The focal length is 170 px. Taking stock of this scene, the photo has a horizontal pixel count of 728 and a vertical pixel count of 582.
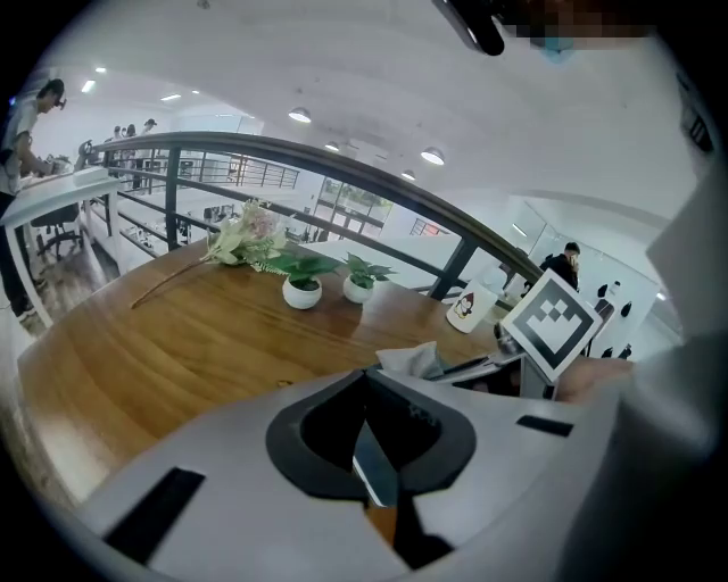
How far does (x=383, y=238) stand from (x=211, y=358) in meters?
0.606

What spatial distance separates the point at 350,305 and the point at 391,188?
1.305 ft

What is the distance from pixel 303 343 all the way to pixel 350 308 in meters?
0.126

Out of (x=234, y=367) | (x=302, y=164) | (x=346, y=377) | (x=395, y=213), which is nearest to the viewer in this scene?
(x=346, y=377)

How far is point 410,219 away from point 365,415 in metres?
0.638

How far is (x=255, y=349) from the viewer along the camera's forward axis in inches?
7.20

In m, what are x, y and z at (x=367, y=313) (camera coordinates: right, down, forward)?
(0.010, 0.050, 0.335)

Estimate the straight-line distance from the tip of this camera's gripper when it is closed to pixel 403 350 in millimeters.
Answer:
111

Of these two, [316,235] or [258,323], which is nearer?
[258,323]

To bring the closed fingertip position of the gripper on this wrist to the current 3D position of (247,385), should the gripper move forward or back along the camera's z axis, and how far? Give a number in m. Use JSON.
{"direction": "forward", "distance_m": 0.035}

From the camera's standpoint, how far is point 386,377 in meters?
0.093

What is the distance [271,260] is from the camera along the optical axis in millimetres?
228

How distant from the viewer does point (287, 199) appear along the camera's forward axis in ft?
1.916

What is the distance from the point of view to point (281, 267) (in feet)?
0.721

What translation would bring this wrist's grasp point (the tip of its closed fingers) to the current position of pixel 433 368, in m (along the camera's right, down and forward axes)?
(0.074, 0.040, 0.069)

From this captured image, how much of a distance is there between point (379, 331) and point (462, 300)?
0.820 feet

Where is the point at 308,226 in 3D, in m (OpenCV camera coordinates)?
(-0.200, -0.228, 0.601)

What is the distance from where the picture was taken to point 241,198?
21.64 inches

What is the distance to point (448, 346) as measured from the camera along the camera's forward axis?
0.335 m

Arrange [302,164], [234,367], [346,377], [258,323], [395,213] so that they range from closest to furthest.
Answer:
[346,377] < [234,367] < [258,323] < [302,164] < [395,213]

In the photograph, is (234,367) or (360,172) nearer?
(234,367)

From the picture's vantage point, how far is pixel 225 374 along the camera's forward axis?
142 millimetres

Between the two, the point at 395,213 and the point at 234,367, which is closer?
the point at 234,367

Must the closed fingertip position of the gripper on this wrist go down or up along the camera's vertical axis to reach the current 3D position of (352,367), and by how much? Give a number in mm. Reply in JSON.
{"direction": "down", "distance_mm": 53}

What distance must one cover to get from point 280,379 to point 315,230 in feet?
1.797

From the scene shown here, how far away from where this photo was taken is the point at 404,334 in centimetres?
31.7

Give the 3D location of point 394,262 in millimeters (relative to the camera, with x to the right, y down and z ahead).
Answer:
(119, -100, 646)
